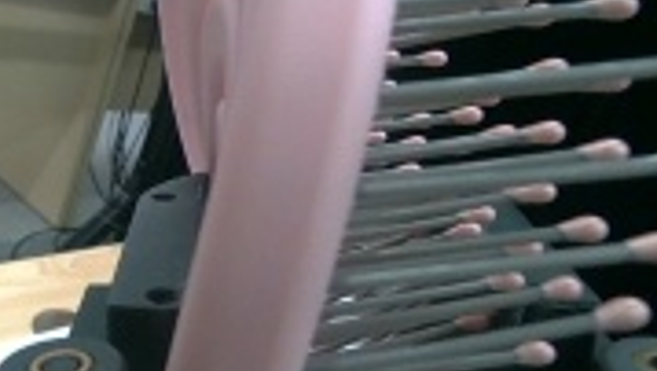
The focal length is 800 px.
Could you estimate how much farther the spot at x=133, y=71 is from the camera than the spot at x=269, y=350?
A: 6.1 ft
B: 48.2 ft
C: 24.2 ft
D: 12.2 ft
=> A
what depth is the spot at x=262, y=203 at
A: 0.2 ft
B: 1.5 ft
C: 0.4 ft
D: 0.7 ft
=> A
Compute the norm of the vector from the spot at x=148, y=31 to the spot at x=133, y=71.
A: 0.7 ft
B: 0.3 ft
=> B
